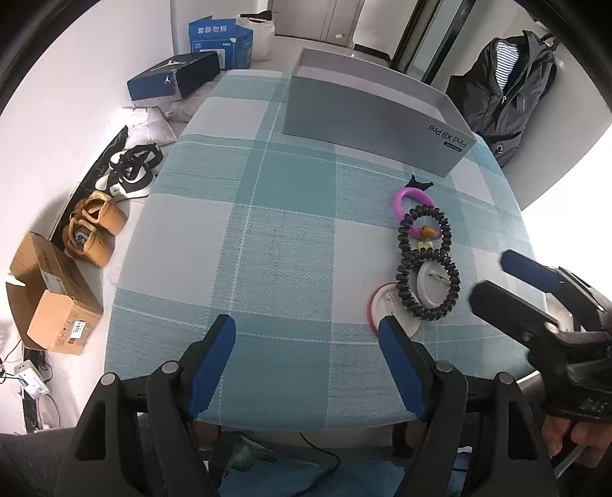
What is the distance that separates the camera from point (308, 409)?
11.7 centimetres

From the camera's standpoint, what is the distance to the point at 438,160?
0.198 meters

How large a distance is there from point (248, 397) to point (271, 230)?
0.107 m

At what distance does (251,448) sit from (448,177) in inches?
17.95

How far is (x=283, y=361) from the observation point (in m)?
0.127

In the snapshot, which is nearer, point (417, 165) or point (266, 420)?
point (266, 420)

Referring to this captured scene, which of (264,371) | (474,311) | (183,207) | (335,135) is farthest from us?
(335,135)

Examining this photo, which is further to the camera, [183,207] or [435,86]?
[435,86]

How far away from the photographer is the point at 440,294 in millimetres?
157

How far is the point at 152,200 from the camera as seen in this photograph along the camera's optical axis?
0.486 ft

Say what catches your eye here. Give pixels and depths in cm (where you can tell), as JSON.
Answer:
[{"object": "purple ring", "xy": [398, 197]}, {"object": "grey box", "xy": [367, 114], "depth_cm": 16.7}, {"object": "checked tablecloth", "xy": [267, 237], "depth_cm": 15.4}]

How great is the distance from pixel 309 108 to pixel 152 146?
2.285 feet

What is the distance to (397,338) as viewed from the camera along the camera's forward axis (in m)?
0.092

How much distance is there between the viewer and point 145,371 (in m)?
0.106

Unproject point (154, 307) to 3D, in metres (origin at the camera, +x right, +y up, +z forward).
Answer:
(-0.093, -0.029, 0.122)

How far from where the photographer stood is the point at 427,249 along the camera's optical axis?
6.05 inches

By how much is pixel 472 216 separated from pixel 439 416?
23.1 cm

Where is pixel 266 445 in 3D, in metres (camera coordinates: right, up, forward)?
(-0.068, -0.320, 0.311)
